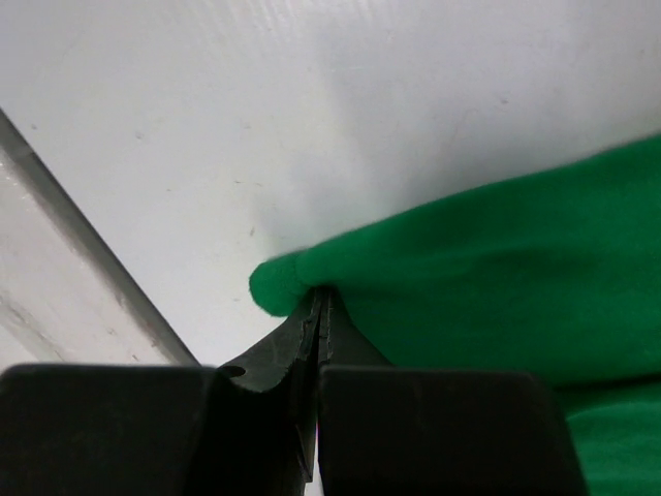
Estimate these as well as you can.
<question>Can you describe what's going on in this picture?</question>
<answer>A dark two-fingered gripper reaches in from the bottom, with its tips at the edge of a green cloth that extends off to the right. The cloth lies on a white surface with small marks and specks. On the left, a greyish diagonal strip separates that surface from another scuffed, pale area.</answer>
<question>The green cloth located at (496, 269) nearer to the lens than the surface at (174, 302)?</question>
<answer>yes</answer>
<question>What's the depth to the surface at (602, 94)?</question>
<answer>roughly 3.6 inches</answer>
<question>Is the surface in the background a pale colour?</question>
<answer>Yes, the surface is white or light grey.</answer>
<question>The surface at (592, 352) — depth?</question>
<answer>roughly 4.9 inches</answer>
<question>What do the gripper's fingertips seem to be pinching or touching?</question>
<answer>The edge of a green cloth.</answer>
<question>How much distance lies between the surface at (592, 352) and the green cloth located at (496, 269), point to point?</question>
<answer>roughly 1.7 inches</answer>
